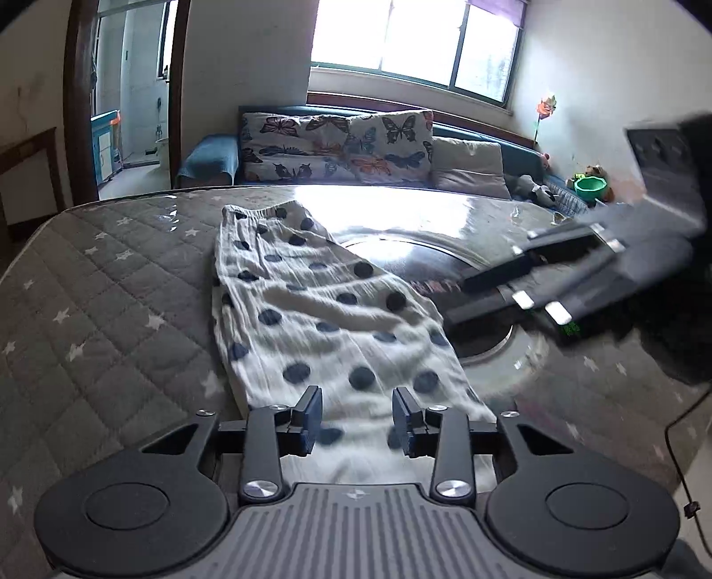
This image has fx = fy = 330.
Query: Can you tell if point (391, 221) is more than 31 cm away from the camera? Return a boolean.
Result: true
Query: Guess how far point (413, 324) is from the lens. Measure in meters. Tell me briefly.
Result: The camera is separated from point (413, 324) by 0.301 m.
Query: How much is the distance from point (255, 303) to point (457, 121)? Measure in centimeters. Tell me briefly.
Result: From point (255, 303) to point (457, 121) it is 260.4 cm.
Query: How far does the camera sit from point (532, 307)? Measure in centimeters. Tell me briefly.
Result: From the viewpoint of this photo, point (532, 307) is 13.9 cm away.
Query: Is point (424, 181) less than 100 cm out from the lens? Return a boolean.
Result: false
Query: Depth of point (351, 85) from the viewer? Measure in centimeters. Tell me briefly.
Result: Along the camera's viewing axis, point (351, 85) is 216.2 cm out.
